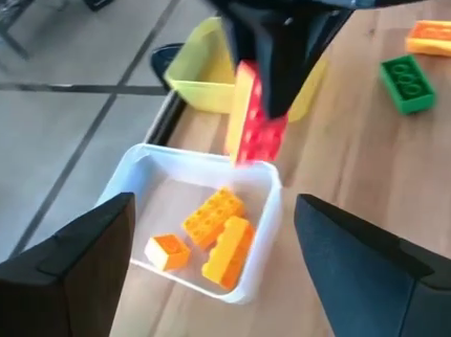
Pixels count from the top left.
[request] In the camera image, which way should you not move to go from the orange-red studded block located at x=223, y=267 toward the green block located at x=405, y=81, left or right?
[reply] Left
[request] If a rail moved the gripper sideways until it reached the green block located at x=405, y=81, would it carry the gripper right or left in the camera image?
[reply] Right
